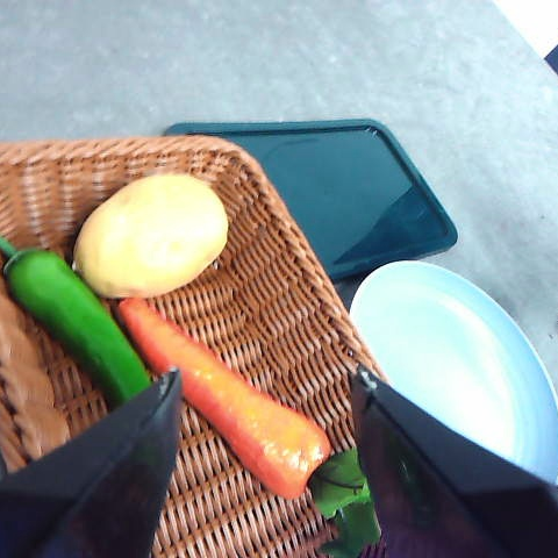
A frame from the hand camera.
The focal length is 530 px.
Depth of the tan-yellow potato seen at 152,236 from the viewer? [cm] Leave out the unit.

27.9

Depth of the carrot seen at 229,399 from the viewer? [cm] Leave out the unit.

27.6

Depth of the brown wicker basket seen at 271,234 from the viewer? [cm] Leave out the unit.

34.2

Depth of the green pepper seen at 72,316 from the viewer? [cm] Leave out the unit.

26.5

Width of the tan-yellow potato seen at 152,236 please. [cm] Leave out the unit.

6.3

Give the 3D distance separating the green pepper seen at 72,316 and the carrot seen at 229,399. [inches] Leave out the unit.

3.5

